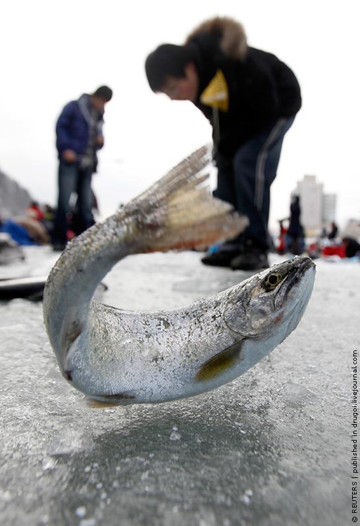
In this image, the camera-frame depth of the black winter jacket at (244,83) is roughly 2.58 metres.
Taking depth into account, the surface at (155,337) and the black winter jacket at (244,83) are 1.70 metres apart.
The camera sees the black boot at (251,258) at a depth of 2.66 metres.
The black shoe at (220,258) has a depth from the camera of 2.92 metres.
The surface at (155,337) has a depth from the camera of 1.23 metres.
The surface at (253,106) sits 2.61 metres from the camera.
